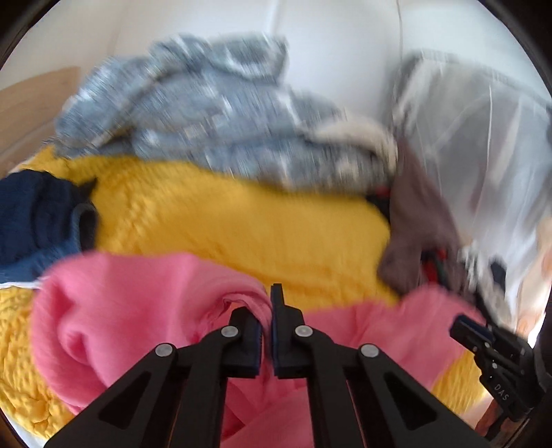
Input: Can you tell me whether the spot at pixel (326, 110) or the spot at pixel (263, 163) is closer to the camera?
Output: The spot at pixel (263, 163).
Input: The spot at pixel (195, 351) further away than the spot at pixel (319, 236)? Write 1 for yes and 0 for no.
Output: 0
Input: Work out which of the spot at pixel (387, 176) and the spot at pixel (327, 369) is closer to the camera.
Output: The spot at pixel (327, 369).
